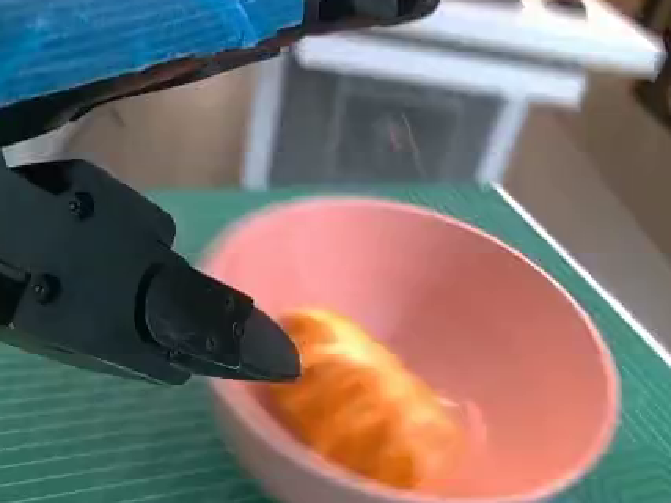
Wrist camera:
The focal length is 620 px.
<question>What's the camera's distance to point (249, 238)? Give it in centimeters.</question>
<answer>Maybe 32.7 cm.</answer>
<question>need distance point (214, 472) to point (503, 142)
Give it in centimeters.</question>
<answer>That's roughly 134.9 cm.</answer>
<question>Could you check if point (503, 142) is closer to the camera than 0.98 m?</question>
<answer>No</answer>
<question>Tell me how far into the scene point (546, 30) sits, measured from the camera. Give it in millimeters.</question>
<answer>1112 mm.</answer>
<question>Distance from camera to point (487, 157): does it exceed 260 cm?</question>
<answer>No</answer>
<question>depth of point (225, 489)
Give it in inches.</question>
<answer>The camera is 12.3 in from point (225, 489).</answer>
